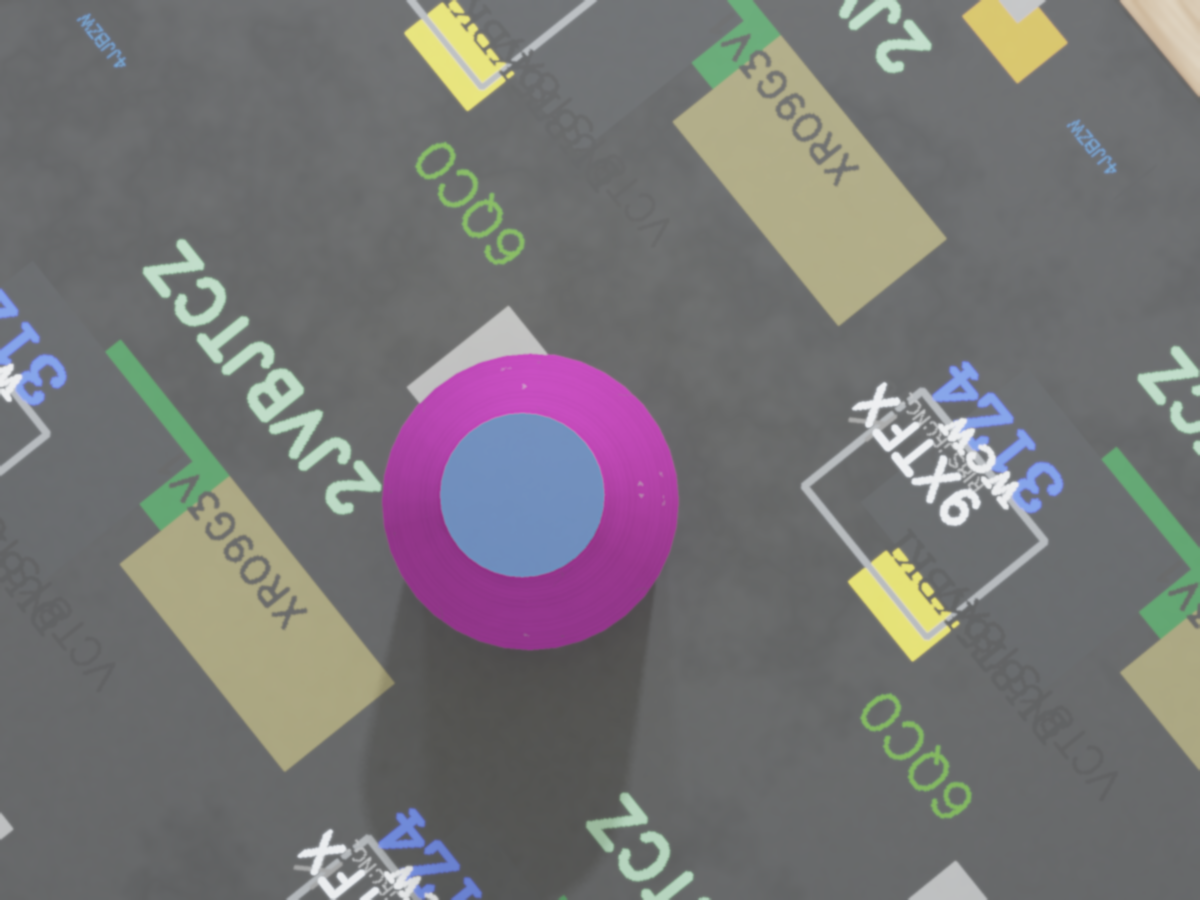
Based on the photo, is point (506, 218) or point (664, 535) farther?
point (506, 218)

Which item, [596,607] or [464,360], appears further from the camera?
[464,360]

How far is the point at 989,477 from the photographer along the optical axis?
0.586 m

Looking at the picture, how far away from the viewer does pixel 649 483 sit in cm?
46.6

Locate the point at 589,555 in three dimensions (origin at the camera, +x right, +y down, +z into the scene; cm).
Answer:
(-0.2, 2.0, 45.1)

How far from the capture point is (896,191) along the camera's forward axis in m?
0.589

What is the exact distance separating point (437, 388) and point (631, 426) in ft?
0.134

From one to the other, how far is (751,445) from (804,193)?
6.5cm

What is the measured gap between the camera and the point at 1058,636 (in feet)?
1.916

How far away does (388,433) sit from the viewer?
1.924 ft

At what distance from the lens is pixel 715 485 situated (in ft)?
1.922

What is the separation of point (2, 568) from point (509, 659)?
0.422ft

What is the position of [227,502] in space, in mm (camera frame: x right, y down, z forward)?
(-93, 13, 586)

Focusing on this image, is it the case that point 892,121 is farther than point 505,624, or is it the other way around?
point 892,121

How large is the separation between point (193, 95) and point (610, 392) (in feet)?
0.577

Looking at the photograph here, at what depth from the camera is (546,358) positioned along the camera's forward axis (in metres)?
0.476

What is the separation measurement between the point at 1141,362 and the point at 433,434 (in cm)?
21.0

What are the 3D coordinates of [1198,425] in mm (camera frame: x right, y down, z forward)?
(150, -6, 586)

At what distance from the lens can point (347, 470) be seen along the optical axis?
1.922ft

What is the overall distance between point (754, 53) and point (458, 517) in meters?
0.207

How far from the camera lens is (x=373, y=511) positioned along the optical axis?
585mm
